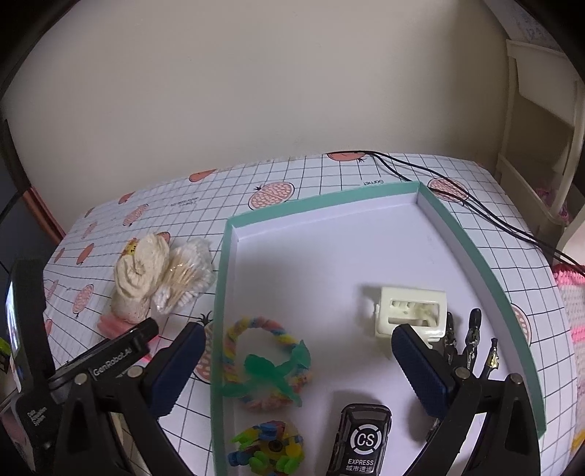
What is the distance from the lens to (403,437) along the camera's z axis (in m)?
0.10

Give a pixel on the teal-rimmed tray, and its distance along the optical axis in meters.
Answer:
[222,293], 0.183 meters

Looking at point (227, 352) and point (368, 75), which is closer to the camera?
point (227, 352)

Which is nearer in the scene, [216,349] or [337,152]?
[216,349]

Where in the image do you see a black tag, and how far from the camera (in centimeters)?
(361, 442), 8.8 centimeters

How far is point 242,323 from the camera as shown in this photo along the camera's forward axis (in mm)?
161

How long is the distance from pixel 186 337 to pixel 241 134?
16.80 inches

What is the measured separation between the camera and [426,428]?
100 millimetres

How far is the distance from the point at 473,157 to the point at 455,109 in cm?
11.3

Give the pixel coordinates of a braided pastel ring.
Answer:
(230, 346)

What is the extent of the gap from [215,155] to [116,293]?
0.36 m

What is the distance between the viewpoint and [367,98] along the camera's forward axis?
312mm

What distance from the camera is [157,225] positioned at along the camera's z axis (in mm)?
330

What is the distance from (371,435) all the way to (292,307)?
0.12m

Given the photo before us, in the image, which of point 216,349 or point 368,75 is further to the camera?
point 368,75

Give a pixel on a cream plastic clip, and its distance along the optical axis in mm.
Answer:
[411, 311], 143 mm

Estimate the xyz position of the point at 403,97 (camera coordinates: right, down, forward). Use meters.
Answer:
(0.192, -0.287, 0.293)

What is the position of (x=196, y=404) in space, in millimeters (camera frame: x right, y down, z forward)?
(-82, 120, 143)

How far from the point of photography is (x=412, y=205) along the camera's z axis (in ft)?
0.79

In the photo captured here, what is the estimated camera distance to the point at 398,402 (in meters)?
0.12

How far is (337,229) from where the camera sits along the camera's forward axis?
0.767 ft
